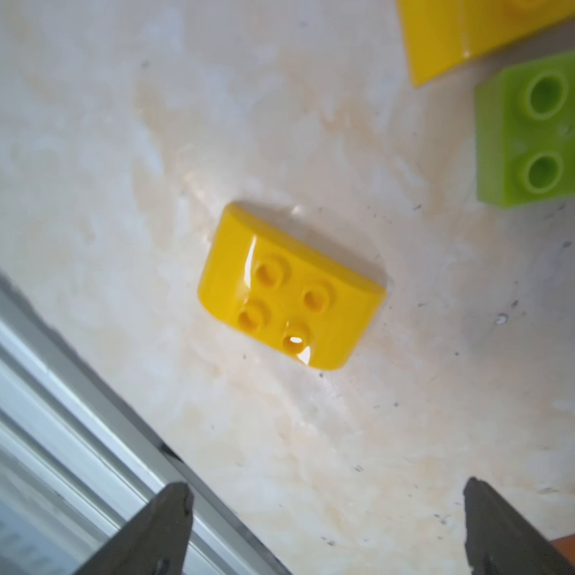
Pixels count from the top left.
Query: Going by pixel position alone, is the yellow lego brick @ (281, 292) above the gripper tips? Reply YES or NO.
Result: YES.
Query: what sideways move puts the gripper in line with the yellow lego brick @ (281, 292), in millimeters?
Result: Should be 16 millimeters left.
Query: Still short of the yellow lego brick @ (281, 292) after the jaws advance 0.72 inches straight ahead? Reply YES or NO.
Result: YES
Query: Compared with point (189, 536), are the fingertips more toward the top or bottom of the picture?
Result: The fingertips are closer to the top edge than point (189, 536).
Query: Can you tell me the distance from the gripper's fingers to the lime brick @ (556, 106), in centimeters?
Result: It's 11.1 centimeters.
